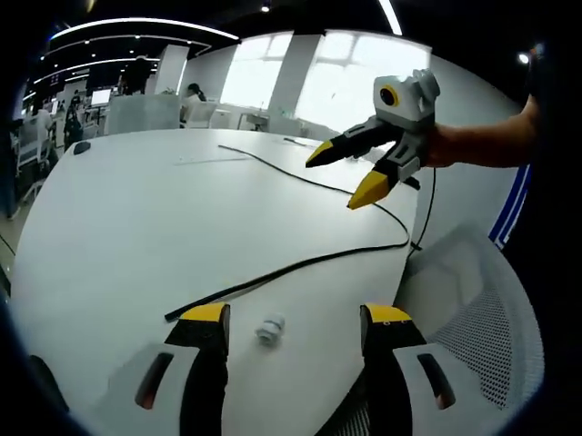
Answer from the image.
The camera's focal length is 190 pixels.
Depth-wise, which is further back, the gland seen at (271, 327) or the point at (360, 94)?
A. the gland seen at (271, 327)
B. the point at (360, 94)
B
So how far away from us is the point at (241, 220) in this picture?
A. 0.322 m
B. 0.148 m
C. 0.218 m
A
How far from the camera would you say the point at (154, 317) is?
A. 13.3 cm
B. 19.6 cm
A
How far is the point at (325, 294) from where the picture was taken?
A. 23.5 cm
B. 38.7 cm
A
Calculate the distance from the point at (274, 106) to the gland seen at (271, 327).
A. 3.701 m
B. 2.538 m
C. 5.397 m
A
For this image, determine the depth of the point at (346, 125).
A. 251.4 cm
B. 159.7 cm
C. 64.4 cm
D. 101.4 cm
A
